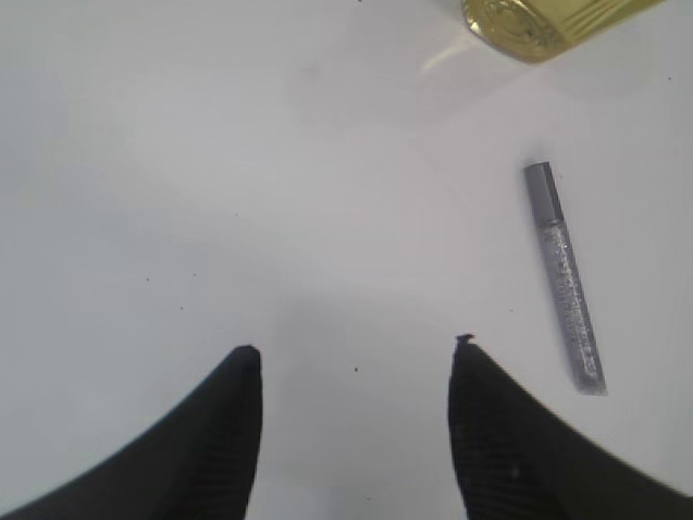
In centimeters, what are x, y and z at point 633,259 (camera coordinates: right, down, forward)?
(15.7, 0.0, 29.5)

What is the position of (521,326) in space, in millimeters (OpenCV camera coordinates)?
(93, 35, 286)

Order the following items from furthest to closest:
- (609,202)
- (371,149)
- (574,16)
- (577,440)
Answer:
1. (609,202)
2. (371,149)
3. (574,16)
4. (577,440)

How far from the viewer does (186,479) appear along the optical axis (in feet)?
0.23

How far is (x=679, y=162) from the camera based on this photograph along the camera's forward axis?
29.7 centimetres

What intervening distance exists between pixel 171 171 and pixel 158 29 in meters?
0.07

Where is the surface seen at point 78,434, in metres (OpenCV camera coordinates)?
(-0.123, 0.080, 0.250)

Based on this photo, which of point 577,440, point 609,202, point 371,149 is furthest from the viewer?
point 609,202

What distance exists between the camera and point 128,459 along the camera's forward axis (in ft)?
0.25

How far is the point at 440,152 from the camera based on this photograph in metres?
0.27

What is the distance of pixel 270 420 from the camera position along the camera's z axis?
0.870 feet

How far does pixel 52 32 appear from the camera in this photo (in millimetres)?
238

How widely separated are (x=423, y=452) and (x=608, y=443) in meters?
0.11

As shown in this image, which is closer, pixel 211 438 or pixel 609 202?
pixel 211 438

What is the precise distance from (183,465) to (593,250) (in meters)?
0.27

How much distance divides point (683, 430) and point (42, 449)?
0.33 m

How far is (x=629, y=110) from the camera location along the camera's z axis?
0.949 feet

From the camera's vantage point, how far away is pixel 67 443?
0.818ft

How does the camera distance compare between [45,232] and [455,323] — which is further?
[455,323]

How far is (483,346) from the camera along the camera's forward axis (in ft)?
0.93

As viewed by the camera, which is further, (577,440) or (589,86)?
(589,86)

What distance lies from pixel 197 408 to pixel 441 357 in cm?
20.4

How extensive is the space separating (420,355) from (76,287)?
0.17 meters
